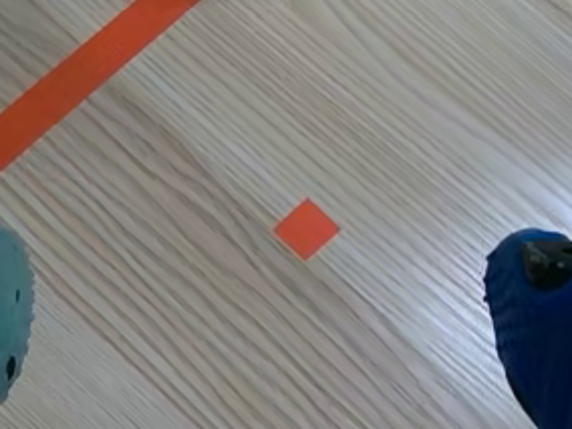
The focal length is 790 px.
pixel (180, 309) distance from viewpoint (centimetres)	31.2
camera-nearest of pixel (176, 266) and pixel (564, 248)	pixel (564, 248)
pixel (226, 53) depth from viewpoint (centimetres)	34.8
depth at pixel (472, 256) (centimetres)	32.0
